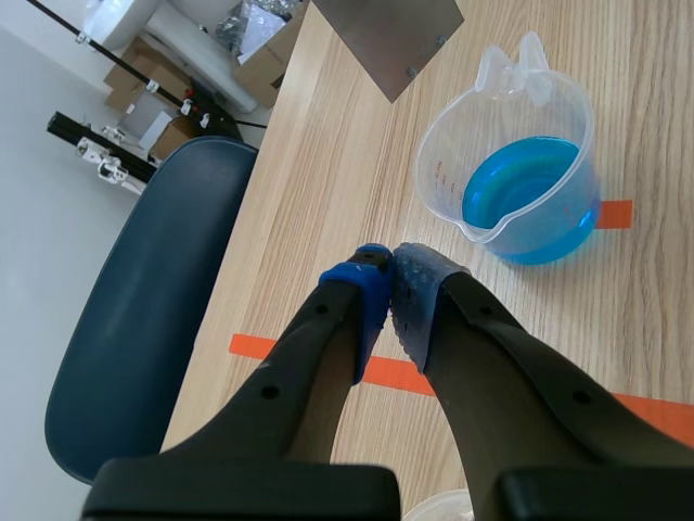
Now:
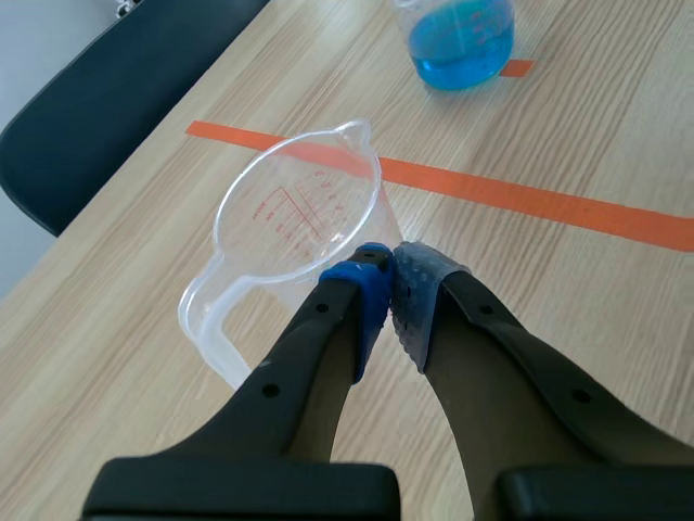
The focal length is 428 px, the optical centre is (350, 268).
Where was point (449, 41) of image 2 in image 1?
[538, 237]
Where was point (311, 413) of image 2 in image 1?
on the gripper
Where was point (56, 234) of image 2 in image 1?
hidden
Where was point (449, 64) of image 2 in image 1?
[539, 251]
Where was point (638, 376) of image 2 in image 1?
out of view
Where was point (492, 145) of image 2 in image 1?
[641, 342]
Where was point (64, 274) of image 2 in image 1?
out of view
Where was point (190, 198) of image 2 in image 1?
hidden
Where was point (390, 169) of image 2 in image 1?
hidden
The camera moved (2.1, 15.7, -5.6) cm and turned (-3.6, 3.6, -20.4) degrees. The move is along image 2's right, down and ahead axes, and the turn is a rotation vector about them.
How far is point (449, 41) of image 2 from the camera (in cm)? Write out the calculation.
In image 1: (538, 237)
Lens distortion: small
Corrected for the turn = (538, 237) rotated by (3.6, -3.6, 20.4) degrees = (511, 273)
Shift in y = 273 - 41 = 232 px
Pixels from centre = 273 - 268 = 5 px
Depth = (focal length * move down - pixels from centre * move ahead) / shift = (428 * 15.7 - 5 * (-5.6)) / 232 = (6719.6 - (-28)) / 232 = 6747.6 / 232 = 29.1 cm
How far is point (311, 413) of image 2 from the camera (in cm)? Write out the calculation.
In image 1: it moves with the camera, so can't triangulate
Depth by eye ≈ 7.0 cm
